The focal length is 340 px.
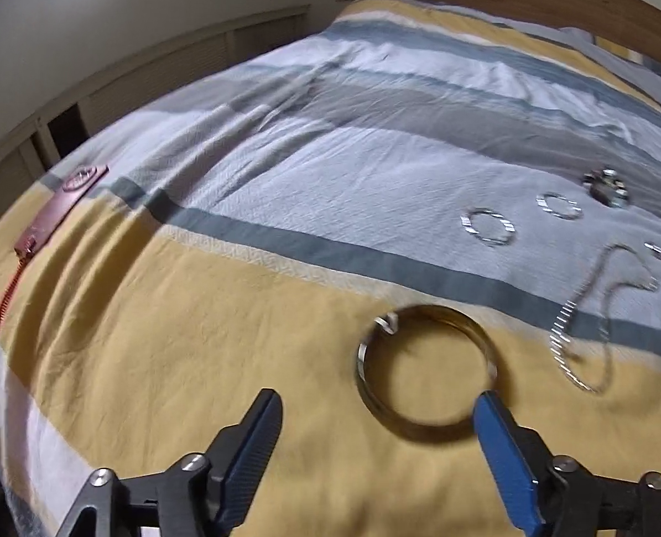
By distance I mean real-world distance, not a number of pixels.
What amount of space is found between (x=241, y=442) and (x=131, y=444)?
0.417 feet

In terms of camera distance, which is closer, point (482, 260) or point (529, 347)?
point (529, 347)

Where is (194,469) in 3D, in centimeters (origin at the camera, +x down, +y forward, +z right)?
(4.6, 6.7, -3.5)

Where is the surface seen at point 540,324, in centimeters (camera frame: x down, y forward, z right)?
(3.2, 17.6, 12.6)

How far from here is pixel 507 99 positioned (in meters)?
0.456

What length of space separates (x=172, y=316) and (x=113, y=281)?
0.245ft

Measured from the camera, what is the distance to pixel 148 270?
0.234 metres

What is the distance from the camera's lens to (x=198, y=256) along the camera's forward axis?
0.236m

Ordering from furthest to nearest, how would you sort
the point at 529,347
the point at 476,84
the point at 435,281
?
the point at 476,84
the point at 435,281
the point at 529,347

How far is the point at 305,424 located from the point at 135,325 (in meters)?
0.137

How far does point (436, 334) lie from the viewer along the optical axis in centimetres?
17.9

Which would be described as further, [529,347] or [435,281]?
[435,281]

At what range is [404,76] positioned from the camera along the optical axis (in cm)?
51.5

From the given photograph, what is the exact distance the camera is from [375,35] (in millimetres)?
885

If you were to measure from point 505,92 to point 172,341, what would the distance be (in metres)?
0.607

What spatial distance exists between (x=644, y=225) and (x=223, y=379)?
402mm

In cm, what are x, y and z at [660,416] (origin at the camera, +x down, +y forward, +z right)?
(8.5, 11.7, 19.7)

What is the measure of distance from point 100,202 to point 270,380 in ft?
0.847

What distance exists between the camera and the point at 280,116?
0.387 m

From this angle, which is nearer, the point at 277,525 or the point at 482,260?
the point at 277,525

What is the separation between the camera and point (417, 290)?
0.201m

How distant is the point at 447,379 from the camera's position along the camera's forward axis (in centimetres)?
16.0

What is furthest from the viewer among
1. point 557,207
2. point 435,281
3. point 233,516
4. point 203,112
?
point 203,112
